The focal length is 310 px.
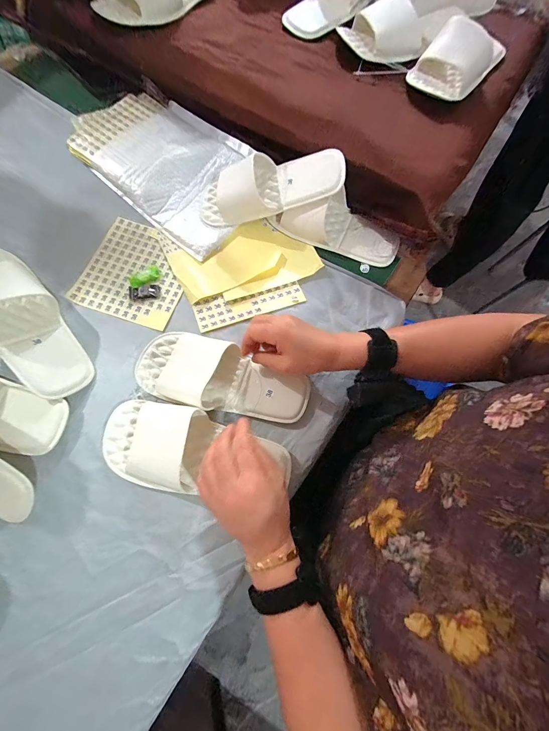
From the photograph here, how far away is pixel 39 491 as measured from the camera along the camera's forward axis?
0.389m

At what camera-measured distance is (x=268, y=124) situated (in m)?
0.502

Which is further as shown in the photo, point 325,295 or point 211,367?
point 325,295

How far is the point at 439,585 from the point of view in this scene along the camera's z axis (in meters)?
0.204

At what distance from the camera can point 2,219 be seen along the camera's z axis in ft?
1.702

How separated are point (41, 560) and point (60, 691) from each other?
13.2 cm

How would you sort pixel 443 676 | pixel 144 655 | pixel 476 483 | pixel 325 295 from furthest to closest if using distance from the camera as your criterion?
1. pixel 325 295
2. pixel 144 655
3. pixel 476 483
4. pixel 443 676

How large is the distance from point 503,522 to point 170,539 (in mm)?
341

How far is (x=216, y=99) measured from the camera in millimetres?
512

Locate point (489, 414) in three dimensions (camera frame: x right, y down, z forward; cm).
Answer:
(18.3, 4.2, 26.2)

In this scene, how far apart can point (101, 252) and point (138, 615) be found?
50.6cm

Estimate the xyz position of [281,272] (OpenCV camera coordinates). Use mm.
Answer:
(11, -150, 499)

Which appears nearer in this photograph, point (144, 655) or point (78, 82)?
point (144, 655)

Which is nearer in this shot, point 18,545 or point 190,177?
point 18,545

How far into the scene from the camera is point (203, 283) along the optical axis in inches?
19.06

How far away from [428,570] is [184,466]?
0.279 meters

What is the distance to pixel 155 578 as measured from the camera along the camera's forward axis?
0.362 m

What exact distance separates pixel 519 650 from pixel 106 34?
0.897 metres

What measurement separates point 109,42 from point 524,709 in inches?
36.26

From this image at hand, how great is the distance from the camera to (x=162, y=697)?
33.5 cm

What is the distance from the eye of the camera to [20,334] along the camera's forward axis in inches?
15.97

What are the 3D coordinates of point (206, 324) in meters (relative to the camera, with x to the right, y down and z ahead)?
(-0.102, -0.062, 0.464)

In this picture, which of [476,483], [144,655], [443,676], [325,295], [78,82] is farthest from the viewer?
[78,82]
